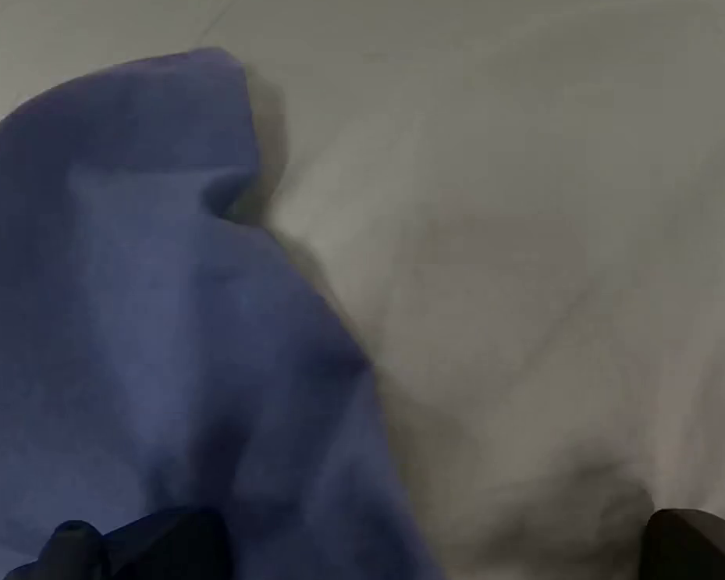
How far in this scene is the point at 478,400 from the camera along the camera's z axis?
0.286 ft

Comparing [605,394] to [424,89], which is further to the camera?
[424,89]

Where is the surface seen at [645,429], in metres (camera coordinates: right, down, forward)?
(0.060, 0.030, 0.079)

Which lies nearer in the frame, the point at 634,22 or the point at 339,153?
the point at 339,153

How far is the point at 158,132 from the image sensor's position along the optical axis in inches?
5.20

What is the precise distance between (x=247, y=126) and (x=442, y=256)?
0.074 metres

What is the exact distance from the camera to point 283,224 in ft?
0.365

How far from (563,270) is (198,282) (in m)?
0.088

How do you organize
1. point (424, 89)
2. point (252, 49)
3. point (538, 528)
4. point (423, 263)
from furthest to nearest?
point (252, 49) → point (424, 89) → point (423, 263) → point (538, 528)

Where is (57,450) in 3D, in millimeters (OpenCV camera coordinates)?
(-80, 38, 93)

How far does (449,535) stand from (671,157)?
0.403 ft

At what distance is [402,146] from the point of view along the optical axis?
11.7 cm

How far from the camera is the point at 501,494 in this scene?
79 millimetres

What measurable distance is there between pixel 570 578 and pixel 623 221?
0.089 m

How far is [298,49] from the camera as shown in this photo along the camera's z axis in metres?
0.144

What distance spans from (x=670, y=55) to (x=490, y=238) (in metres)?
0.127

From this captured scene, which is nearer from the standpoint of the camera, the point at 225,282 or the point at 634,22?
the point at 225,282

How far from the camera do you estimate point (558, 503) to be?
3.02 inches

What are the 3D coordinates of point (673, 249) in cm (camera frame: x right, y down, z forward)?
(8.0, -1.2, 9.6)

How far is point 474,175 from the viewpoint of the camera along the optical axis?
111 mm

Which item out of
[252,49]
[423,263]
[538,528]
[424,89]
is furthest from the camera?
[252,49]

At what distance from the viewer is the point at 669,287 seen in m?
0.092

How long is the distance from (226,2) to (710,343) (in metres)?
0.224
